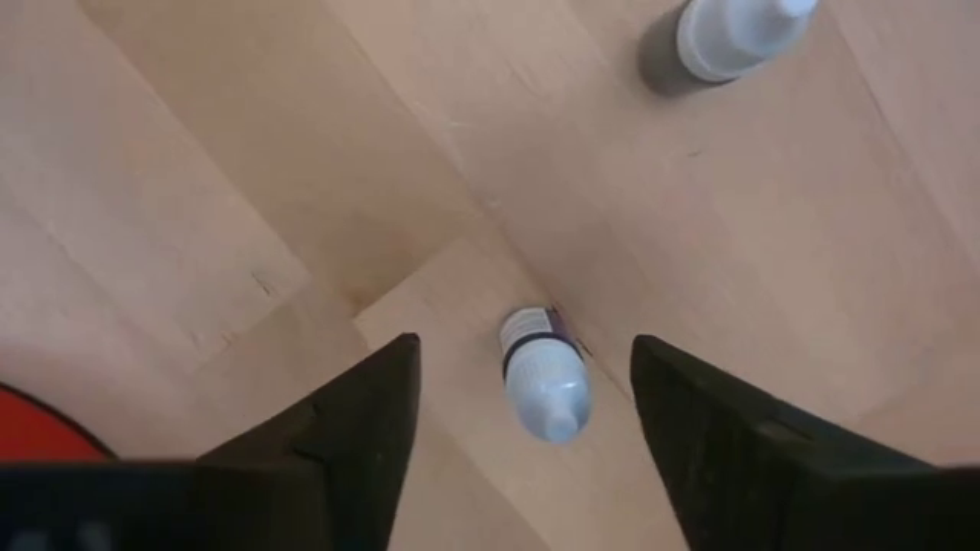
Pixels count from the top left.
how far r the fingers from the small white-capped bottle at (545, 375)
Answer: 0.6 inches.
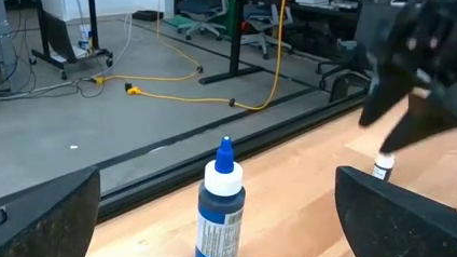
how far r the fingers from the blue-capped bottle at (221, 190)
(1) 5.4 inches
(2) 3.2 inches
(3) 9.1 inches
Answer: (1)
